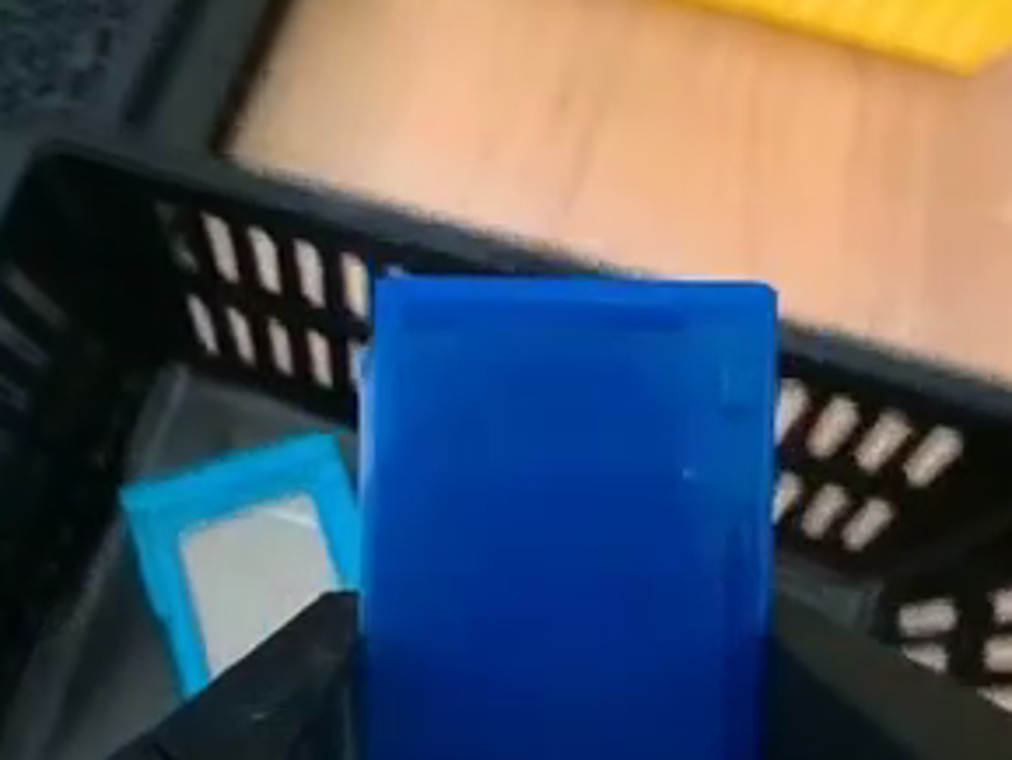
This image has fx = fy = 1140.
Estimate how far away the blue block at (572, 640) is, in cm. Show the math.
Actual size ≈ 3.3 cm
Opposite edges: (365, 634), (761, 647)
Size in pixels = √((761 - 365)² + (647 - 634)²) = 396 px
Distance from the camera = focal length · actual size / size in pixels = 1140 · 3.3 / 396 = 9.5 cm
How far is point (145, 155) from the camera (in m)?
0.152
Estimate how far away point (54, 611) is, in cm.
18.1
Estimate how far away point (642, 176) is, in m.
0.211
